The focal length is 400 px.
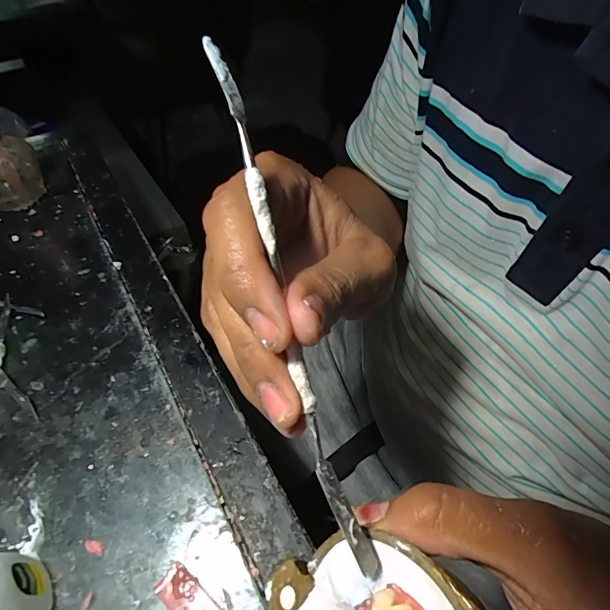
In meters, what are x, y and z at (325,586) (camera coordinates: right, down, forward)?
(0.007, 0.098, 0.138)

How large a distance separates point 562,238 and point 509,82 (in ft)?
0.303

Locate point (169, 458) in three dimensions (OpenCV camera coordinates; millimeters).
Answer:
(-88, 99, 256)

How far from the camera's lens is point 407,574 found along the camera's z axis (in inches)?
4.91

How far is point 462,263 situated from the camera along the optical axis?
0.941 ft

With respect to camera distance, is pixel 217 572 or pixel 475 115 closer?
pixel 217 572

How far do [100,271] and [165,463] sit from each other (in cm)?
19.2

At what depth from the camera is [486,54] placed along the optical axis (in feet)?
0.767

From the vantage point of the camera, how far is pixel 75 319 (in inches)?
12.72

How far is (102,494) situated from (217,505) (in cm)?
7.1

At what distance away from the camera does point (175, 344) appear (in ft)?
1.014

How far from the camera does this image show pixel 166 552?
0.729ft

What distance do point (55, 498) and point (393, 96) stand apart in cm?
37.7

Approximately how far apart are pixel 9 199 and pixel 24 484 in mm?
294

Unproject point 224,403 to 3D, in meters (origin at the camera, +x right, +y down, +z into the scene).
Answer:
(-0.057, 0.070, 0.279)

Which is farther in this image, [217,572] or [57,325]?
[57,325]

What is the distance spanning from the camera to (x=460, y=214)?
0.267m

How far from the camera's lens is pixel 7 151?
378mm

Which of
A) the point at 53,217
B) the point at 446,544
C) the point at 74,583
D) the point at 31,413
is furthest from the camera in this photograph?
the point at 53,217

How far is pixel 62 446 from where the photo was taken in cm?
26.0

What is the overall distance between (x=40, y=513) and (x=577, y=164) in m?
0.349

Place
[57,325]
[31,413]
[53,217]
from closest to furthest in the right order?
[31,413] < [57,325] < [53,217]

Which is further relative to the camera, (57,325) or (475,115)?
(57,325)
